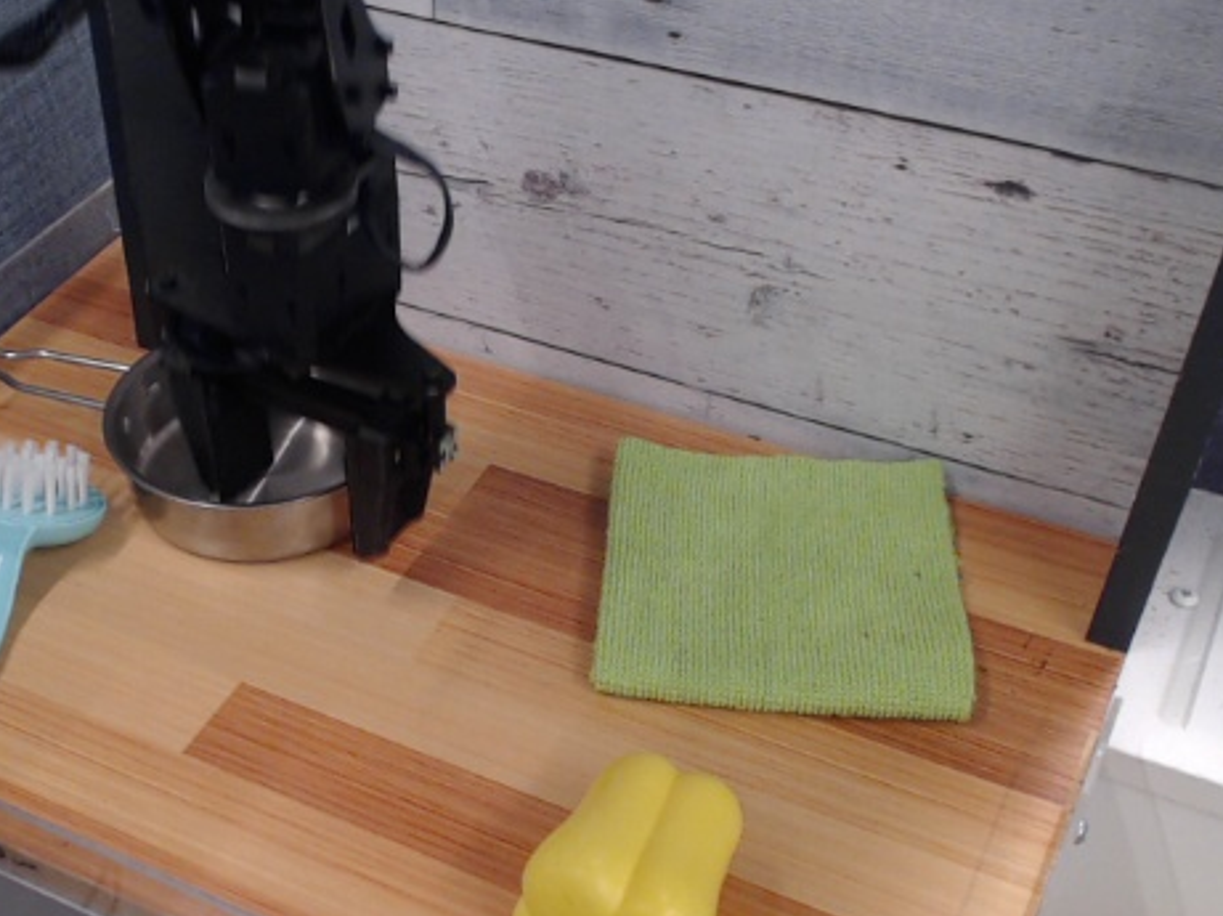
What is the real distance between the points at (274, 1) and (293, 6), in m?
0.005
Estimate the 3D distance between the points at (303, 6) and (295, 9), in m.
0.002
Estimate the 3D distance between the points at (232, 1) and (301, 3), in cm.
1.7
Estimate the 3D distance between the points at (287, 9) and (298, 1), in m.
0.006
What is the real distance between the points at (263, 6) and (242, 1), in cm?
0.6
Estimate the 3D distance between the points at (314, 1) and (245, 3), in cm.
1.6
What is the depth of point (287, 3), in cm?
36.9
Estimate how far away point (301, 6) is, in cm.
37.3
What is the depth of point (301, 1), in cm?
37.3
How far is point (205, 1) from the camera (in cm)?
38.0
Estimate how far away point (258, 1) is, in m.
0.371
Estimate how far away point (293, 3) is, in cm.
36.8
